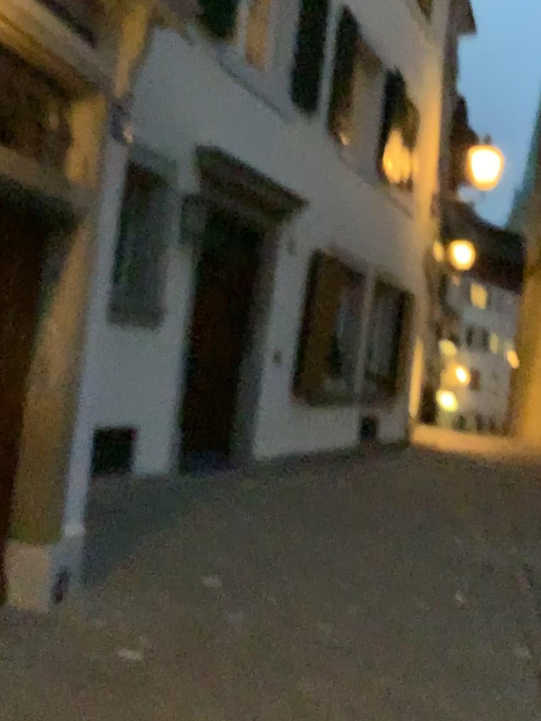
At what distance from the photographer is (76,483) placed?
477cm

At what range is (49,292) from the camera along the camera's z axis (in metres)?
4.64

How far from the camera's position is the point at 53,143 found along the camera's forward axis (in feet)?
14.4

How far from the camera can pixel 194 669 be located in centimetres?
408

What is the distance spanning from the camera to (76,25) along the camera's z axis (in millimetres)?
4202

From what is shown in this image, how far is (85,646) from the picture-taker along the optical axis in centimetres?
417

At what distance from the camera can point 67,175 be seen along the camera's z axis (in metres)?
4.55

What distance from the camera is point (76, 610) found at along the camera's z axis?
15.3ft
